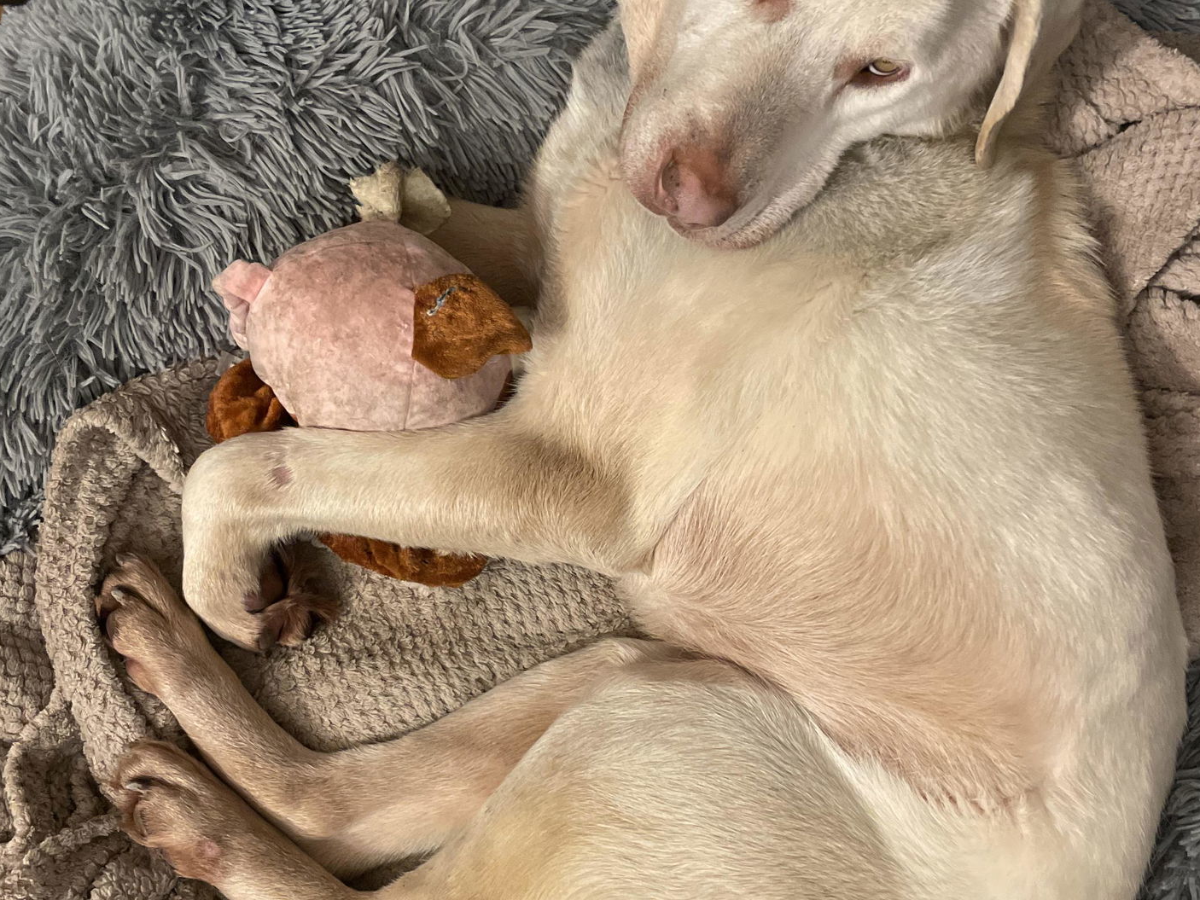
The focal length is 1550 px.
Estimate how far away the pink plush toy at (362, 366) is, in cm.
73.5
